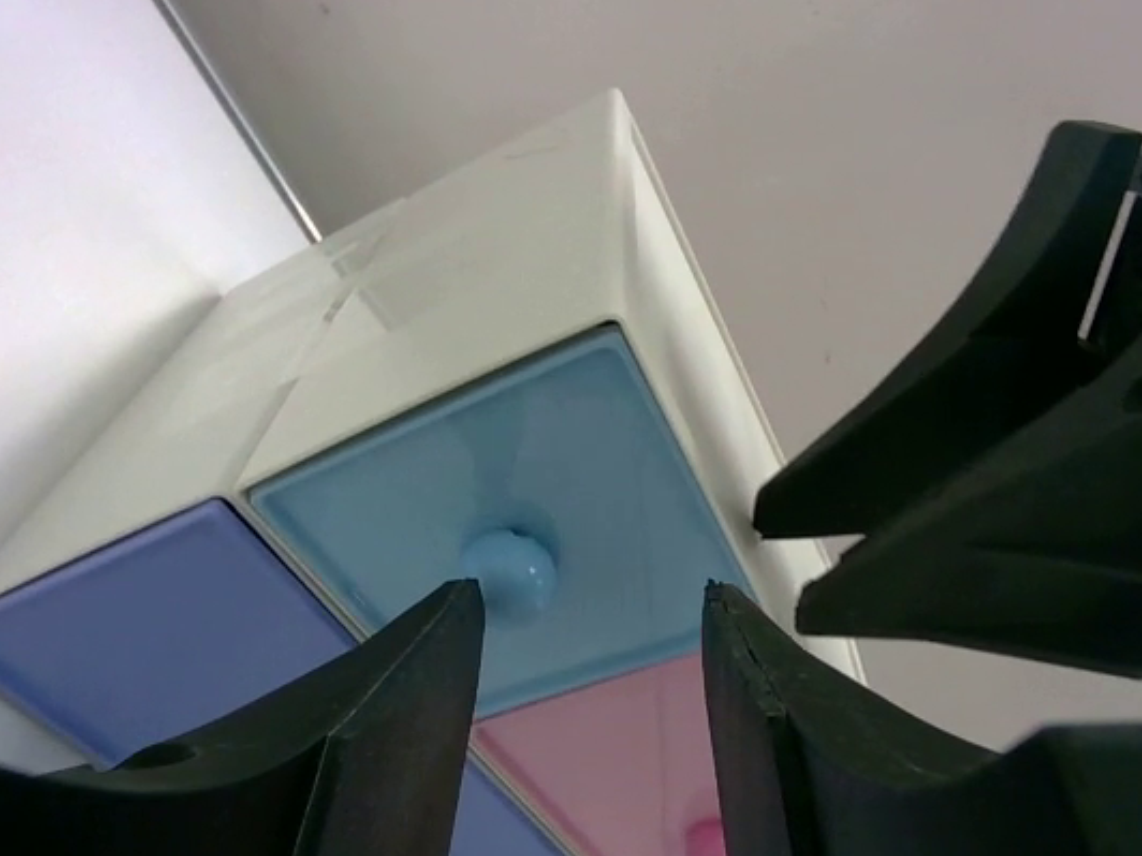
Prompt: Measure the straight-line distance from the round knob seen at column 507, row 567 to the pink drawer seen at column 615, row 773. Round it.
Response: 8 cm

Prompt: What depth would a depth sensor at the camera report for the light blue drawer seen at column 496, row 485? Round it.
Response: 15 cm

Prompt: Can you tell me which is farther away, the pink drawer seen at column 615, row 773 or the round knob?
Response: the pink drawer

